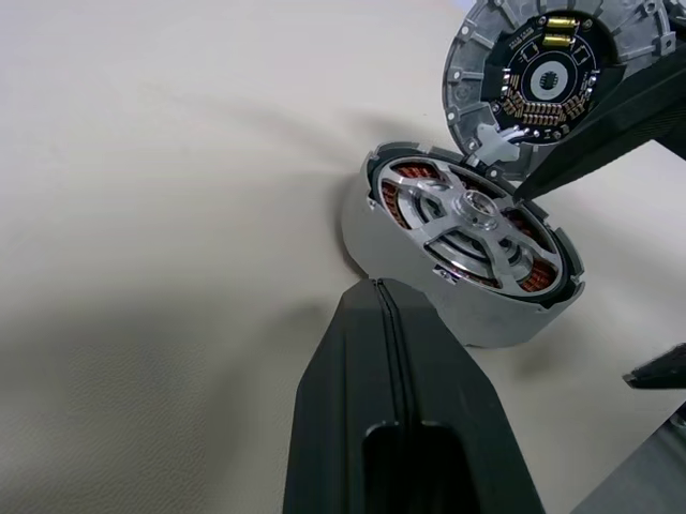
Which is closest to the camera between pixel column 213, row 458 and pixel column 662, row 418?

pixel column 213, row 458

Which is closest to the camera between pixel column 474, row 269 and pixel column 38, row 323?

pixel column 38, row 323

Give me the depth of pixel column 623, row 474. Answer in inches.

5.2

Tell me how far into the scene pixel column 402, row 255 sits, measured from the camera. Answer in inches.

5.4

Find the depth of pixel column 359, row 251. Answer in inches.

5.8

